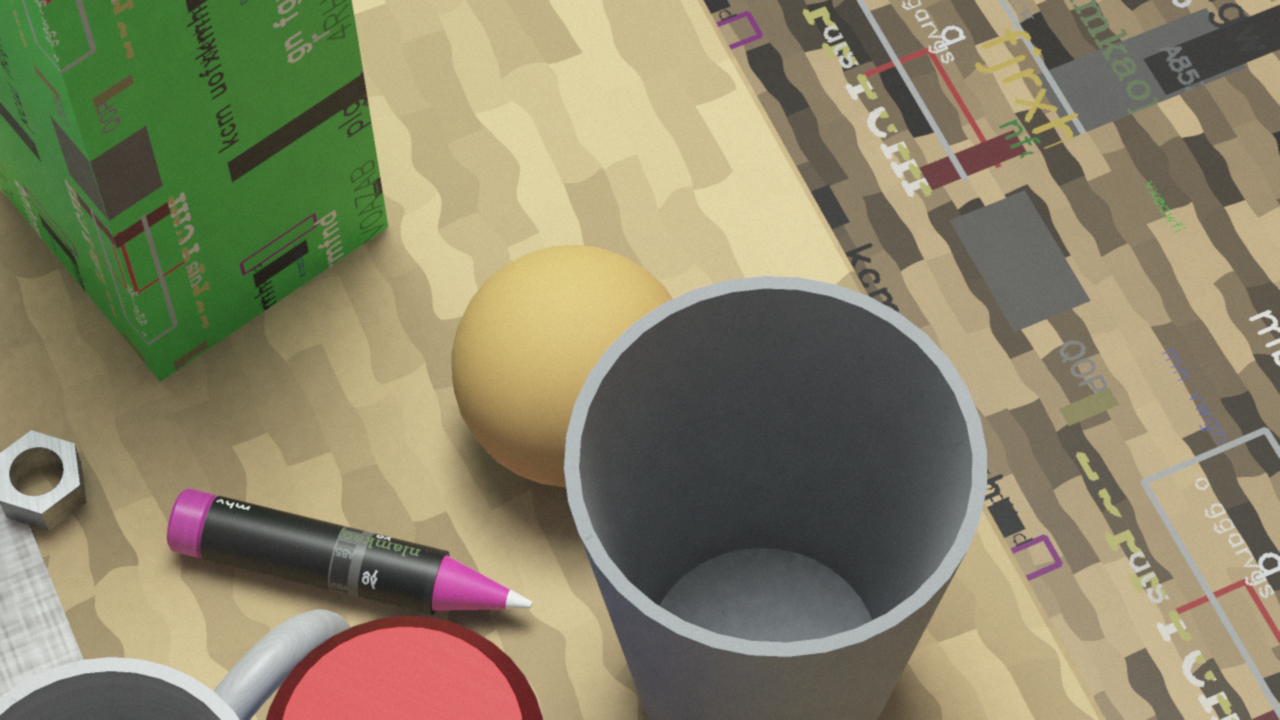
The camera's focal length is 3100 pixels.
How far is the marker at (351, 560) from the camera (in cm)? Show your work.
True span ≈ 8.7 cm
Endpoints: (169, 517), (531, 604)
Span in pixels = √((531 - 169)² + (604 - 517)²) = 372 px
Distance from the camera = focal length · true span / span in pixels = 3100 · 8.7 / 372 = 72.5 cm
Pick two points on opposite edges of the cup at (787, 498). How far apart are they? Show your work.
True span ≈ 8.4 cm
Endpoints: (568, 498), (984, 498)
Span in pixels = 984 - 568 = 416 px
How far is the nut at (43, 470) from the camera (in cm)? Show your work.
True span ≈ 2.3 cm
Endpoints: (43, 434), (43, 528)
Span in pixels = 528 - 434 = 94 px
Distance from the camera = focal length · true span / span in pixels = 3100 · 2.3 / 94 = 75.9 cm
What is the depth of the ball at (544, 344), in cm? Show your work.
True span ≈ 5.3 cm
Endpoints: (485, 449), (600, 248)
Span in pixels = √((600 - 485)² + (449 - 248)²) = 232 px
Distance from the camera = focal length · true span / span in pixels = 3100 · 5.3 / 232 = 70.8 cm
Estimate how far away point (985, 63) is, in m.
1.702
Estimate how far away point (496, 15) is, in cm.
80.7
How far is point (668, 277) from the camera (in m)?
0.770
